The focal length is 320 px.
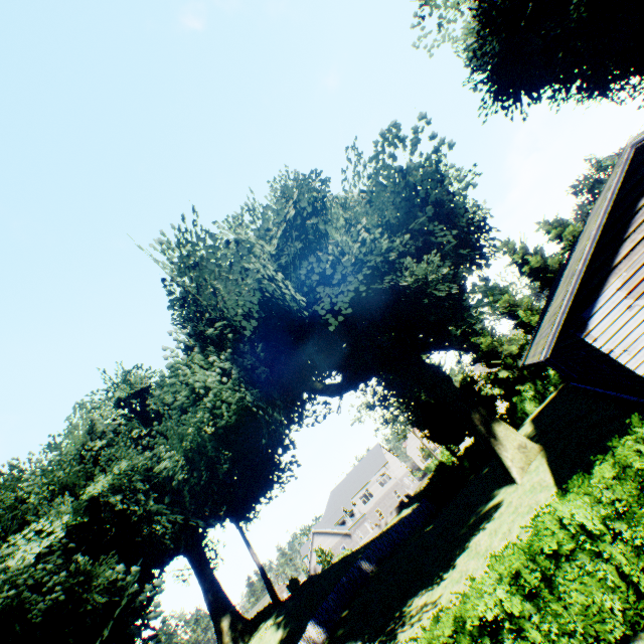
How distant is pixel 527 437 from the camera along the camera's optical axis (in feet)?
77.5

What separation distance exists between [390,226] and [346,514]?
5740cm

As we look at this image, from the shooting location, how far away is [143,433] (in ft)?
108

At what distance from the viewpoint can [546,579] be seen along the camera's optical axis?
5.63 m

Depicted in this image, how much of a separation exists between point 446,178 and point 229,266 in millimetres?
12964

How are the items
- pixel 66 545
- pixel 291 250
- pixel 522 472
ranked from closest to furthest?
pixel 291 250
pixel 522 472
pixel 66 545

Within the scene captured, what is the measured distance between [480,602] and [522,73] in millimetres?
22198

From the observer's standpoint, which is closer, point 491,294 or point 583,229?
point 583,229

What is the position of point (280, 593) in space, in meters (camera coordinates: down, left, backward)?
(58.85, 9.06, -69.88)

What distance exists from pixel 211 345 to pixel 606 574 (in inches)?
747

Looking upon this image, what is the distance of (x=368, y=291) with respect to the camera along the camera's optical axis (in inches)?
529

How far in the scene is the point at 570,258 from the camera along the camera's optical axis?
15.2m

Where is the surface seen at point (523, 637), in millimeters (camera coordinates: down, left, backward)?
(5480, -3505, -5594)

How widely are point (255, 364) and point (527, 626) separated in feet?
49.8

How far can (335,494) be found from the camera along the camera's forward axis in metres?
69.5

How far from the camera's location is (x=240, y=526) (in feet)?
119

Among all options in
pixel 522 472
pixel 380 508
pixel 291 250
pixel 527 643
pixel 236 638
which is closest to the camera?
pixel 527 643

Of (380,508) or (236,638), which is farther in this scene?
(380,508)

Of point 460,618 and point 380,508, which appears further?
point 380,508

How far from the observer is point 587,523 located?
5477 mm

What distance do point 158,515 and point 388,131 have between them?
1423 inches

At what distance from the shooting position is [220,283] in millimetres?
11781

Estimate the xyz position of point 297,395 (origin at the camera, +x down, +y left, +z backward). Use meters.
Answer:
(5.56, 1.85, -24.20)
